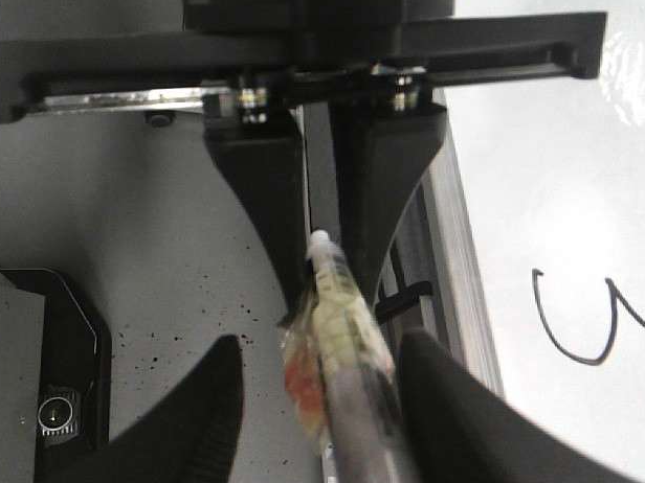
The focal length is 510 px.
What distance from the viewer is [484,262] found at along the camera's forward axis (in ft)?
1.035

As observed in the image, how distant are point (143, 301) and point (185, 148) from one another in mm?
372

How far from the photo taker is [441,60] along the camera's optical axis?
0.128 m

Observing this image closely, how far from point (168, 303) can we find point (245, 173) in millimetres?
994

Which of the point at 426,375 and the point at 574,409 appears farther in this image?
the point at 574,409

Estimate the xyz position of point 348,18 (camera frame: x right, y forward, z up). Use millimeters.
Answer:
(5, 102, 45)

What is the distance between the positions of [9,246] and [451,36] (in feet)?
3.639

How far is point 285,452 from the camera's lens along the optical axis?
40.03 inches

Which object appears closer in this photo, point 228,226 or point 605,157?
point 605,157

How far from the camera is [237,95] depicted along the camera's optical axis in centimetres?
12.1

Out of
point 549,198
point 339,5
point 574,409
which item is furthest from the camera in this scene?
point 549,198

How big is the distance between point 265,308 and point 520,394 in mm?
853

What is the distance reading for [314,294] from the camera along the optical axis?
0.139 m

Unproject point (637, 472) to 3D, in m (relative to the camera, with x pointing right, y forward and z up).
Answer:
(0.149, 0.245, -0.109)

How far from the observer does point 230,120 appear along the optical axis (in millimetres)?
121

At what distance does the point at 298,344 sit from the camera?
13.6 centimetres

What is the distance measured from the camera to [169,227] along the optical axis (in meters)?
1.121

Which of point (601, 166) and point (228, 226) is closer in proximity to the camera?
point (601, 166)

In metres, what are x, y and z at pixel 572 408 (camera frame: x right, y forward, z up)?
(0.129, 0.269, -0.086)

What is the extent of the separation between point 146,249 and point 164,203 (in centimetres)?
11.4

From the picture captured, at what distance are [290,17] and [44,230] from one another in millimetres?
1098

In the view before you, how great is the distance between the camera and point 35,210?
106.0cm

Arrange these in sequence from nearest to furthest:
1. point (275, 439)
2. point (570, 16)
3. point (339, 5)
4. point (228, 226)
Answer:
point (339, 5)
point (570, 16)
point (275, 439)
point (228, 226)
